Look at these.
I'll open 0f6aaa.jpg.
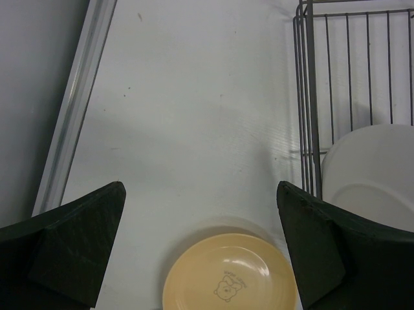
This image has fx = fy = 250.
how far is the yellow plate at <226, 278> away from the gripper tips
Approximately 29.0 cm

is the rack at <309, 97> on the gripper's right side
Yes

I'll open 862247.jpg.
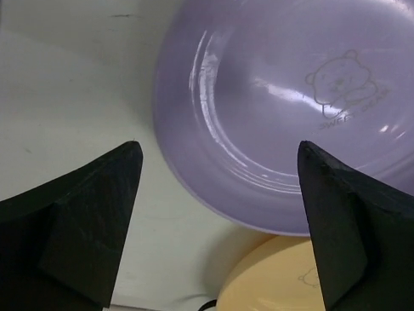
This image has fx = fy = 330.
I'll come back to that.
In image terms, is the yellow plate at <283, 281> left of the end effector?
No

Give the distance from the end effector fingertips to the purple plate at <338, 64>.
Approximately 8.5 cm

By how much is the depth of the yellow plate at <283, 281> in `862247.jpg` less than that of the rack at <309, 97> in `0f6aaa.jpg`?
6.4 cm

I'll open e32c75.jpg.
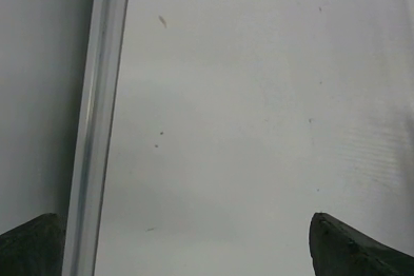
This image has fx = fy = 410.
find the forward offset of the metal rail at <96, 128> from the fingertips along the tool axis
Approximately 20.9 cm

